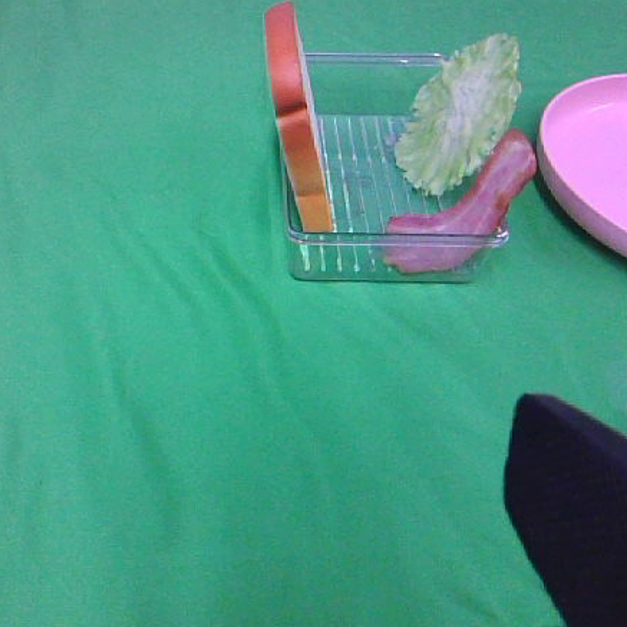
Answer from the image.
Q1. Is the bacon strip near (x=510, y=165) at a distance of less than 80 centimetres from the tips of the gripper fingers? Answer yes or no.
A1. Yes

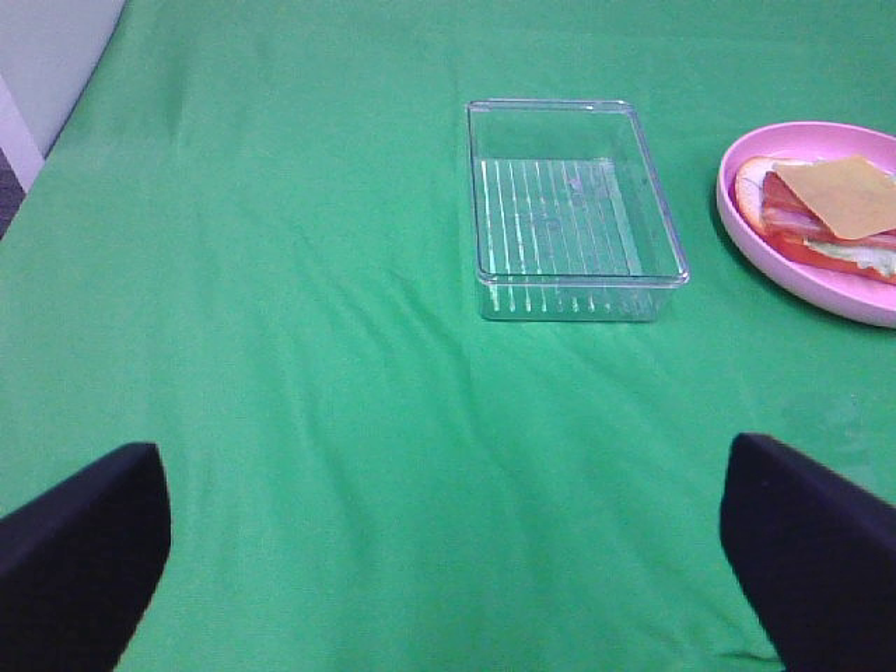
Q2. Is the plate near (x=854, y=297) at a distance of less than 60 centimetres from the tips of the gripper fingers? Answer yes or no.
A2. Yes

